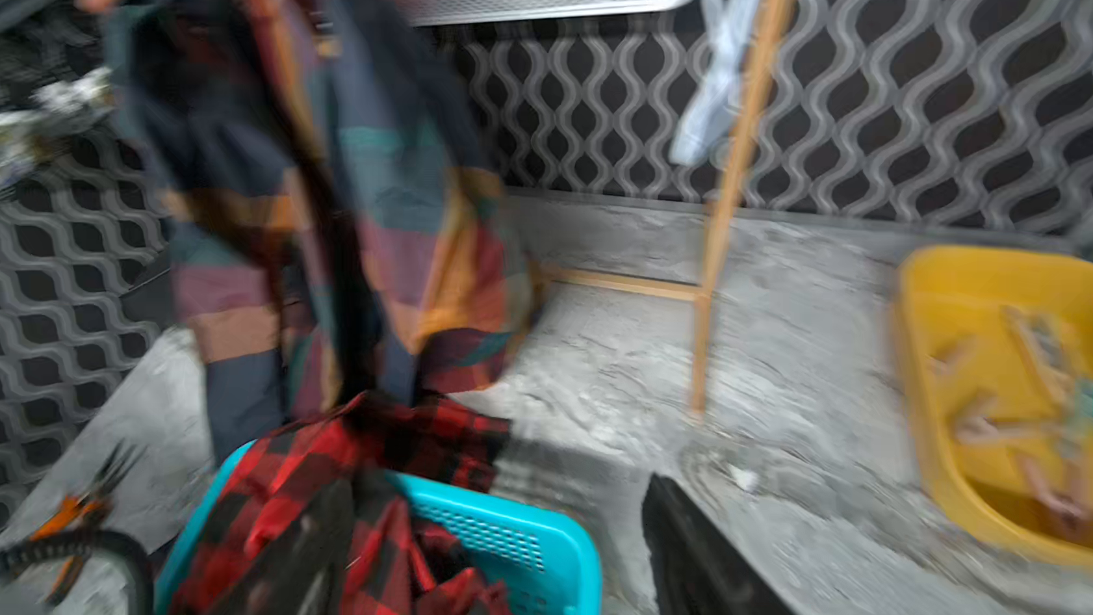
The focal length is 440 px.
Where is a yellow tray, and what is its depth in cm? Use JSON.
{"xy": [1008, 404], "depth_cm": 39.2}
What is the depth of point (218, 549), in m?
0.35
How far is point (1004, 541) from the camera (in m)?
0.32
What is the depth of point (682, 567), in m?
0.07
